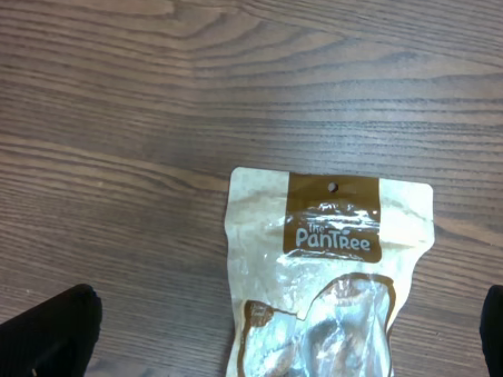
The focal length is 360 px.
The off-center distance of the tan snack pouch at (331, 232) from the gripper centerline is 3.3 cm right.
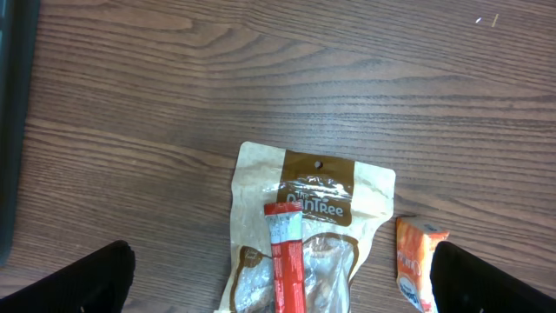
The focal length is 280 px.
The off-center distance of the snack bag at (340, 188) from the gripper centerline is 5.8 cm right.
